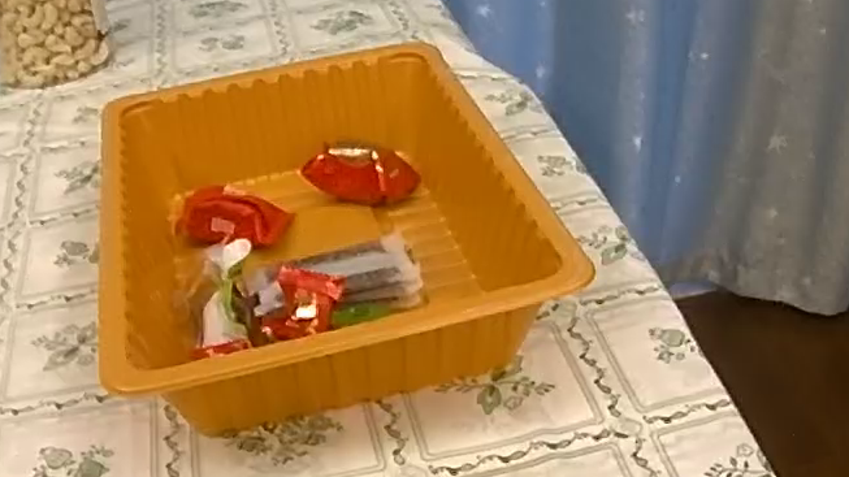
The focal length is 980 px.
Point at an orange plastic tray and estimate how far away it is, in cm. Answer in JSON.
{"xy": [489, 246], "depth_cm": 50.8}
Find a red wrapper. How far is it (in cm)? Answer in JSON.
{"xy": [367, 176], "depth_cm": 57.1}
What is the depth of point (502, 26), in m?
1.221
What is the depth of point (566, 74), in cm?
126.8
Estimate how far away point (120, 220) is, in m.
0.482
